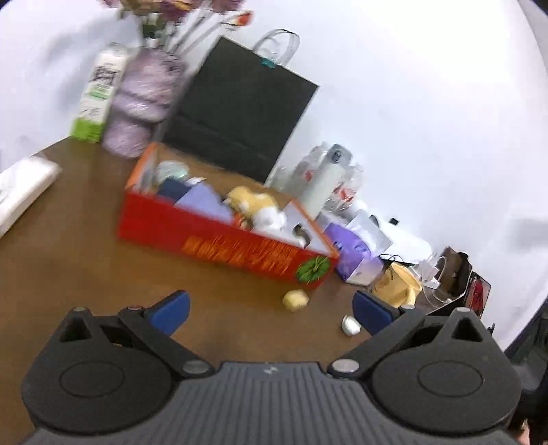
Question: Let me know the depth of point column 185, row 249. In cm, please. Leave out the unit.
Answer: 30.3

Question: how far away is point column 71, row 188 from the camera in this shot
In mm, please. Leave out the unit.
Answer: 288

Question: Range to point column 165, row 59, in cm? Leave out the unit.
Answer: 38.7

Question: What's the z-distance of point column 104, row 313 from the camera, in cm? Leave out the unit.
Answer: 18.2

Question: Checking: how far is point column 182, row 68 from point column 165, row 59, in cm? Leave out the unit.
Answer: 4.9

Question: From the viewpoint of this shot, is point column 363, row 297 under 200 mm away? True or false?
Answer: true

